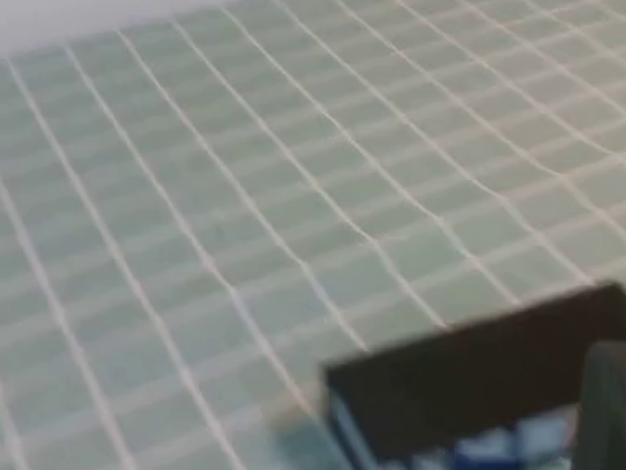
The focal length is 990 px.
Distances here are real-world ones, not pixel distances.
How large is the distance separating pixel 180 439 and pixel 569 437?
18.8 cm

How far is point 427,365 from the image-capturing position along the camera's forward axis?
471mm

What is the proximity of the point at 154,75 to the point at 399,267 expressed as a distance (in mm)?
280

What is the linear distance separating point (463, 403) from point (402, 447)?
37 millimetres

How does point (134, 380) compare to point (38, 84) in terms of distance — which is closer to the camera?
point (134, 380)

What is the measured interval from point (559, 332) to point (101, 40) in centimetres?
46.9

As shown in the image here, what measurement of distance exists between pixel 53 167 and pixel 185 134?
0.305 feet

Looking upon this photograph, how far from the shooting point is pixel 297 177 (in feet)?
2.137

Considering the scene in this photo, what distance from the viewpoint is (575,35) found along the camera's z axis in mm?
765

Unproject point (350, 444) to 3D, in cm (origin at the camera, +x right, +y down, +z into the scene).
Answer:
(1.7, 9.8, 47.2)

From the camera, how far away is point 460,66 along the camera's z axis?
2.429ft

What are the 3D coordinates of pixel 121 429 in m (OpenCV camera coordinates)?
(-0.098, 0.099, 0.508)

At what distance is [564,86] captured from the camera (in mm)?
714

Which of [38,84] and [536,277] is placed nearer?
[536,277]

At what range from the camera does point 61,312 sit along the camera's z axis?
56.9 cm

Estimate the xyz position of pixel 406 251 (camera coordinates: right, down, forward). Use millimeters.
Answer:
(55, 10, 591)

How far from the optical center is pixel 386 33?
2.558 ft

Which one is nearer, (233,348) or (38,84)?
(233,348)

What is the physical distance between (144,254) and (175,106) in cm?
15.8

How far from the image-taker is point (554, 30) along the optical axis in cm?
77.3

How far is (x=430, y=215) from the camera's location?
61.5 cm
